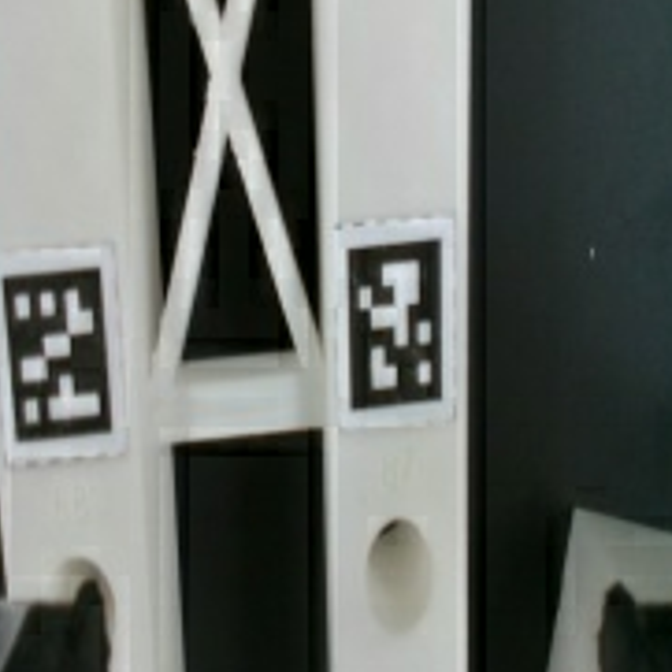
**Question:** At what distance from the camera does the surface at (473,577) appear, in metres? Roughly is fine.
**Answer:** 0.16 m

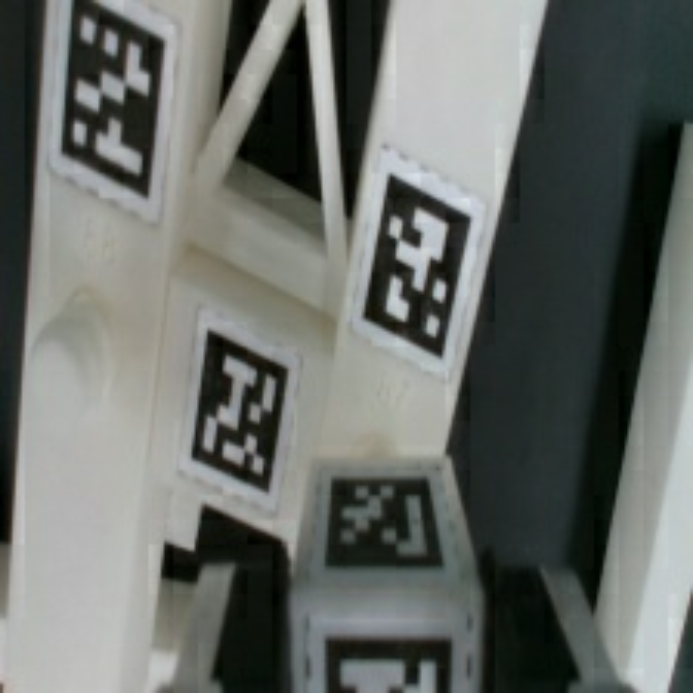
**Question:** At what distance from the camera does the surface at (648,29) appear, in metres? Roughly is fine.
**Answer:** 0.19 m

